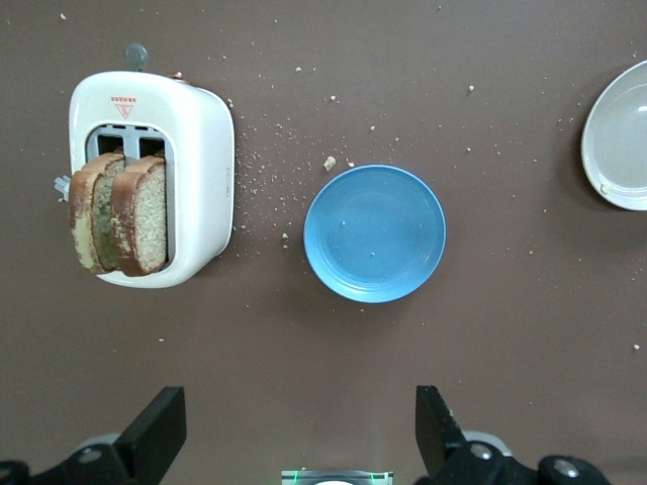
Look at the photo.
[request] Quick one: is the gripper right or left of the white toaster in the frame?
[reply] right
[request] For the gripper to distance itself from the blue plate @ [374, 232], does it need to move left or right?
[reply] left
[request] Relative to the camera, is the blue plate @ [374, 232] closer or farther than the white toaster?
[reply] farther
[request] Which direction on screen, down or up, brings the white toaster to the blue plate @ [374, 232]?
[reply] down
